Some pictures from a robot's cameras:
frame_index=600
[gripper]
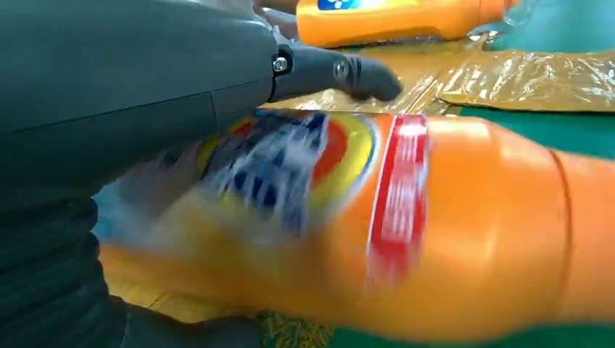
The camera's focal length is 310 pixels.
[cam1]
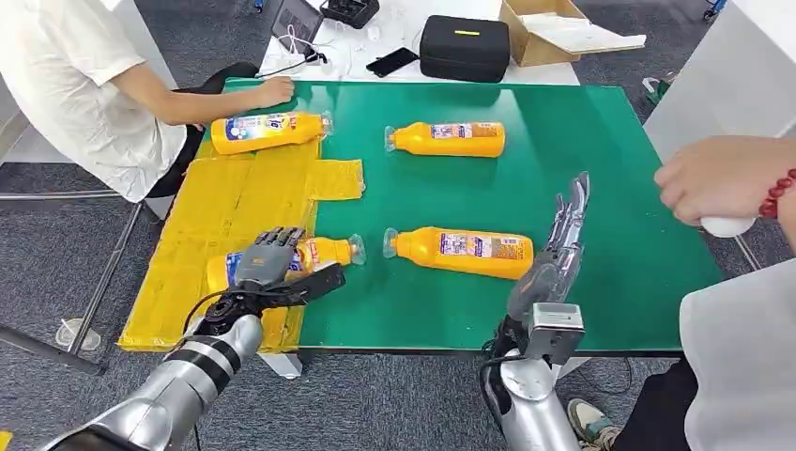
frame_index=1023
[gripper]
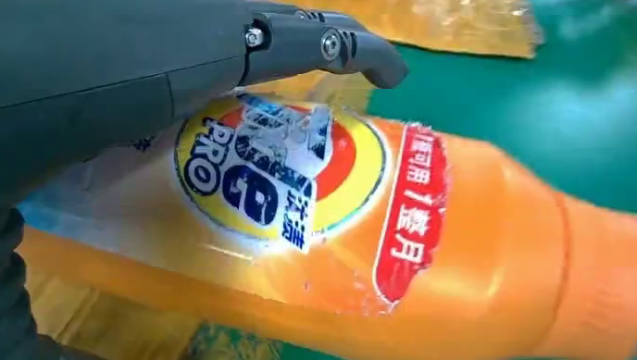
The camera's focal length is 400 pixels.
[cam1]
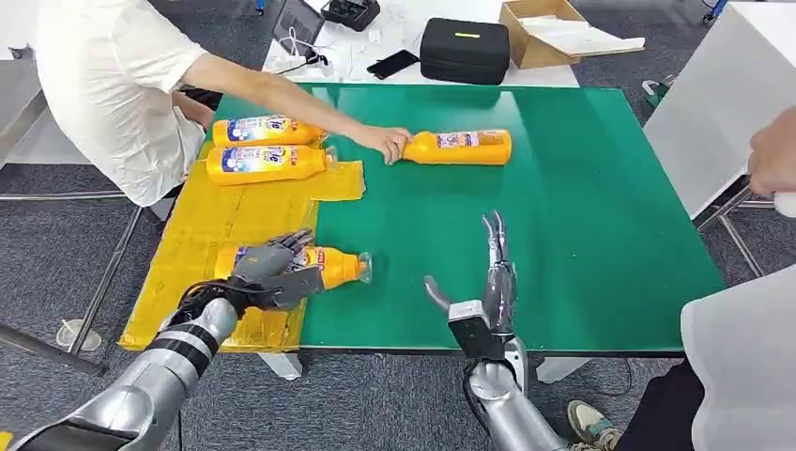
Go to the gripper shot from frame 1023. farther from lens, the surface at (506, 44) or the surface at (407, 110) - The surface at (506, 44)
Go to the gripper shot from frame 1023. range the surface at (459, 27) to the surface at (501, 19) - 3.7 cm
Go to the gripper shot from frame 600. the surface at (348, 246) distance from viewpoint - 9.1 cm
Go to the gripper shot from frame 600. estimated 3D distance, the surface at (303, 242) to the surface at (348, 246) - 1.4 cm
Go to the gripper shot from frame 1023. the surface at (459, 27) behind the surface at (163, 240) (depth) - 18.2 cm
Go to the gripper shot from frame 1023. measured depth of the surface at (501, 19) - 31.1 cm
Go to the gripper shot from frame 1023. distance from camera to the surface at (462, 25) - 30.5 cm
